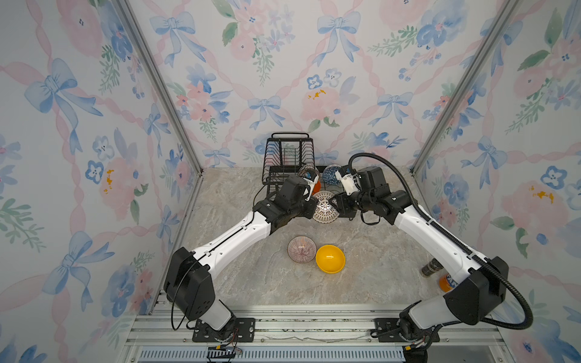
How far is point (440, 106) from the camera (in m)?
0.989
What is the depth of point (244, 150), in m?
1.171
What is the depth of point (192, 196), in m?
1.173
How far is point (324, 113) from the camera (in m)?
1.020
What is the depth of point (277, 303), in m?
0.808
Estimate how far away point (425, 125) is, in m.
1.062
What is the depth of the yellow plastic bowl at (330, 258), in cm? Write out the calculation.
Actual span ≈ 11.4 cm
Opposite edges: (315, 258), (345, 258)
Apparent span = 345 - 315 = 30 px
Focal length ≈ 230 px
Depth = focal length · actual span / apparent span = 230 · 11.4 / 30 = 87.4 cm
